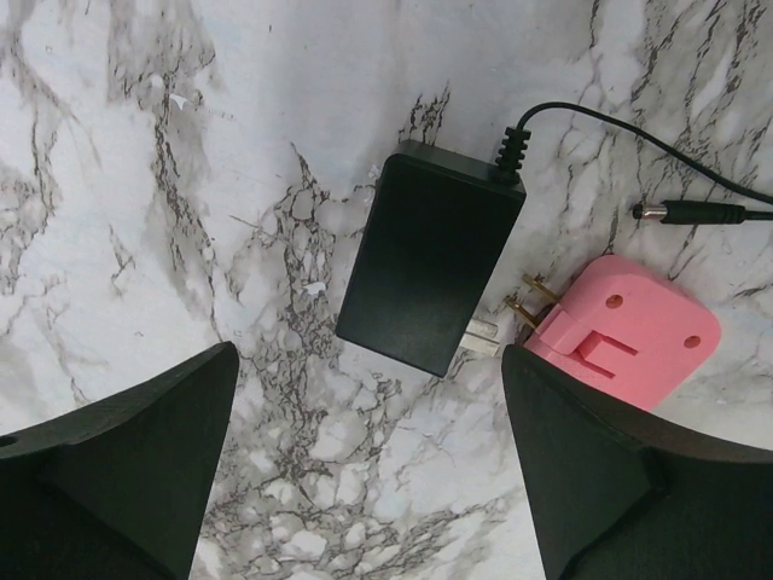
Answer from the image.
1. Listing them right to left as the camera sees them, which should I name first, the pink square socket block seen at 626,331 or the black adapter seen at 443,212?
The pink square socket block
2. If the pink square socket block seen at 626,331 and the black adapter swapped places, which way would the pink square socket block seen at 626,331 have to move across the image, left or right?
Left
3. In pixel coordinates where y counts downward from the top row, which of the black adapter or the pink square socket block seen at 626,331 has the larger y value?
The pink square socket block
